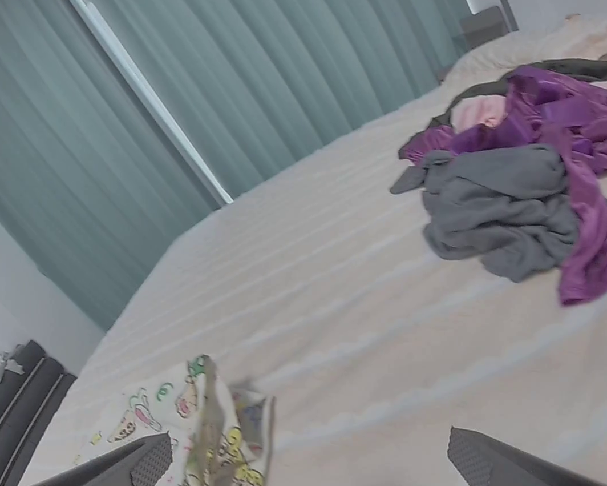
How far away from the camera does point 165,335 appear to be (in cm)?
53.4

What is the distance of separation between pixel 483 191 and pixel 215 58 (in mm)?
1625

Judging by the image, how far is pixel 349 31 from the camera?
140.5 centimetres

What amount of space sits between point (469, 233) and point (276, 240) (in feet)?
1.37

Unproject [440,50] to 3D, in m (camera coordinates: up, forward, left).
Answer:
(1.112, 1.464, -0.760)

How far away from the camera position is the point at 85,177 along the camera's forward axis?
63.95 inches

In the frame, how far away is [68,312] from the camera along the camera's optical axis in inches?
73.83

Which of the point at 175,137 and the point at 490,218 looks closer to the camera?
the point at 490,218

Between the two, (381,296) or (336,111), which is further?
(336,111)

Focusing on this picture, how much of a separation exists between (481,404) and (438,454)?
45mm

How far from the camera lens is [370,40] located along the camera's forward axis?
4.693 ft

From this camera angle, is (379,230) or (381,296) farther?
(379,230)

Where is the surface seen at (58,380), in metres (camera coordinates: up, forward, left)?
(-0.881, 1.527, 1.719)

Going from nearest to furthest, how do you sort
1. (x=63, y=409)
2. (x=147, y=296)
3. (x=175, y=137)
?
(x=63, y=409) < (x=147, y=296) < (x=175, y=137)

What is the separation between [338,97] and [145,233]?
145.4 cm

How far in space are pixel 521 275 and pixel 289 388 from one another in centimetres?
23.8

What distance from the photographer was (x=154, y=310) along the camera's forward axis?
714 millimetres

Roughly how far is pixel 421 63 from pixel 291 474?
1.89m

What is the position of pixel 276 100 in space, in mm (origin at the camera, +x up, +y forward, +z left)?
(771, 1548, 141)

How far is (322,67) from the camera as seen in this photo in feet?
4.87

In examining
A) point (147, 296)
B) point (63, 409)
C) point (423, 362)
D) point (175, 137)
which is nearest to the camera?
point (423, 362)

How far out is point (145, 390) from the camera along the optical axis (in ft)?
0.82

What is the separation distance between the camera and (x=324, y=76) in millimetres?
1506
